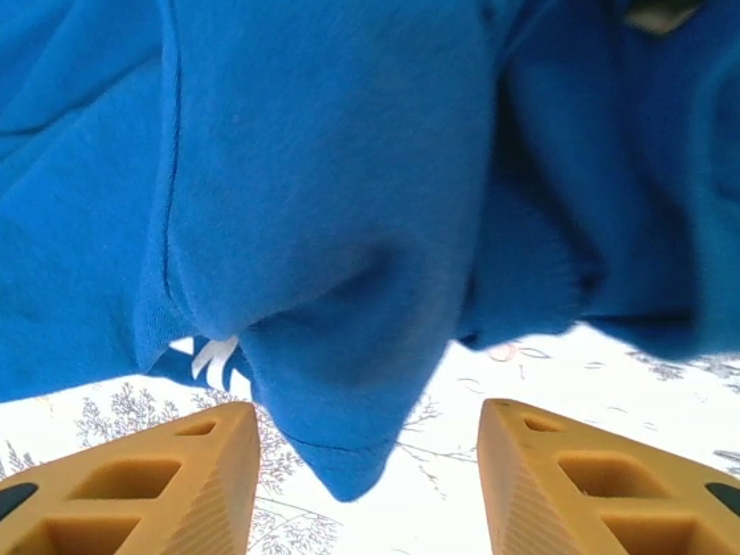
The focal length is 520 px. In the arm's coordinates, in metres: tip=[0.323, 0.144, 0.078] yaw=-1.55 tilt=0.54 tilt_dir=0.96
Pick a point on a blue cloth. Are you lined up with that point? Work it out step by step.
Blue cloth: at (347, 146)
Going straight down, the gripper lands at: (398, 395)
Error right in the picture ≈ -0.005 m
Error up in the picture ≈ 0.049 m
Picture right, in the arm's axes = (cos(yaw), sin(yaw)) = (cos(-1.55), sin(-1.55)) = (0.021, -1.000)
Picture up, in the arm's axes = (-sin(yaw), cos(yaw)) = (1.000, 0.021)
Move = error right × picture right + error up × picture up = -0.005 × (0.021, -1.000) + 0.049 × (1.000, 0.021) = (0.049, 0.006) m
Goal = tip + move = (0.323, 0.144) + (0.049, 0.006) = (0.372, 0.150) m
Length of the move = √(0.049² + 0.006²) = 0.049 m
Lined up (within 0.02 m)? 0.049 ≥ 0.02, so no
